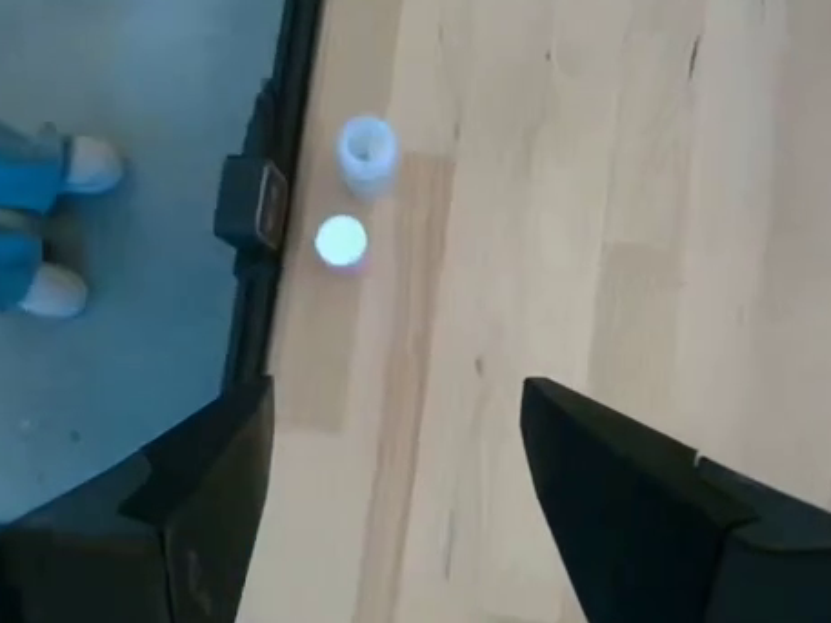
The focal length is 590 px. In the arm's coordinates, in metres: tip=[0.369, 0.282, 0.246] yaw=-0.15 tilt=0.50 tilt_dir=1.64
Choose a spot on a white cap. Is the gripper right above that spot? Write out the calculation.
White cap: at (340, 238)
Spot straight below the gripper: (412, 385)
Error right in the image ≈ -0.035 m
Error up in the image ≈ 0.076 m
Image right, in the arm's axes = (cos(yaw), sin(yaw)) = (cos(-0.15), sin(-0.15)) = (0.989, -0.149)
Image up, in the arm's axes = (-sin(yaw), cos(yaw)) = (0.149, 0.989)
Move = error right · image right + error up · image up = -0.035 · (0.989, -0.149) + 0.076 · (0.149, 0.989) = (-0.023, 0.080) m
New position = tip + move = (0.369, 0.282) + (-0.023, 0.080) = (0.346, 0.362) m
Length of the move = √((-0.023)² + 0.080²) = 0.083 m
Lined up (within 0.02 m)? 0.083 ≥ 0.02, so no
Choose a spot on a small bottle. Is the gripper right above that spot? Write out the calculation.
Small bottle: at (370, 142)
Spot straight below the gripper: (412, 385)
Error right in the image ≈ -0.020 m
Error up in the image ≈ 0.128 m
Image right, in the arm's axes = (cos(yaw), sin(yaw)) = (cos(-0.15), sin(-0.15)) = (0.989, -0.149)
Image up, in the arm's axes = (-sin(yaw), cos(yaw)) = (0.149, 0.989)
Move = error right · image right + error up · image up = -0.020 · (0.989, -0.149) + 0.128 · (0.149, 0.989) = (-0.001, 0.130) m
New position = tip + move = (0.369, 0.282) + (-0.001, 0.130) = (0.368, 0.412) m
Length of the move = √((-0.001)² + 0.130²) = 0.130 m
Lined up (within 0.02 m)? 0.130 ≥ 0.02, so no
